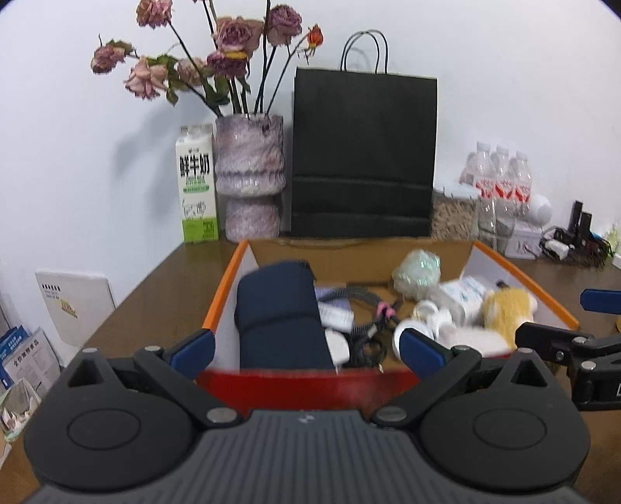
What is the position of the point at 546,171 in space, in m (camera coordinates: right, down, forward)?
(0.637, -0.235, 0.552)

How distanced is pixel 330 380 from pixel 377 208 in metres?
0.402

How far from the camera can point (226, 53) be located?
0.326 m

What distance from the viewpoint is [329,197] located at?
0.505m

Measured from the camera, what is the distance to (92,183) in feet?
2.015

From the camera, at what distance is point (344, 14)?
44.9 cm

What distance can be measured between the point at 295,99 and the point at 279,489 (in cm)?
51.4

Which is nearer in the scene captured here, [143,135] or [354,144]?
[354,144]

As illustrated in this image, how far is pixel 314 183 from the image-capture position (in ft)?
1.629

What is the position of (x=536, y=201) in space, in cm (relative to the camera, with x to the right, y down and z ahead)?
(56.5, -14.4, 54.0)

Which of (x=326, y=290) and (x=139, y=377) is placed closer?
(x=139, y=377)

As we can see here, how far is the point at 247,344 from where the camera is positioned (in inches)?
8.61

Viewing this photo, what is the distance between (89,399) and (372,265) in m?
0.367

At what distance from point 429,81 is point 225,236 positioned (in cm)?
50.4

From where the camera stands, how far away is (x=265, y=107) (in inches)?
21.24

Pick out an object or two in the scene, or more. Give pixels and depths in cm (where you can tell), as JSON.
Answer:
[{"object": "black paper bag", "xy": [363, 155], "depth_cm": 47.7}, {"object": "white packet", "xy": [464, 292], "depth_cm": 29.5}, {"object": "white cap", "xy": [335, 345]}, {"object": "open cardboard box", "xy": [227, 283], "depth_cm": 25.7}, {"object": "navy pouch", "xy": [277, 314], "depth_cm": 22.8}, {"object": "milk carton", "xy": [196, 186], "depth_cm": 51.9}]

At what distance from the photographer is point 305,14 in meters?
0.451

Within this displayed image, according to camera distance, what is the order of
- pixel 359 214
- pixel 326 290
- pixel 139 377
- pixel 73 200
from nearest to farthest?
pixel 139 377
pixel 326 290
pixel 359 214
pixel 73 200
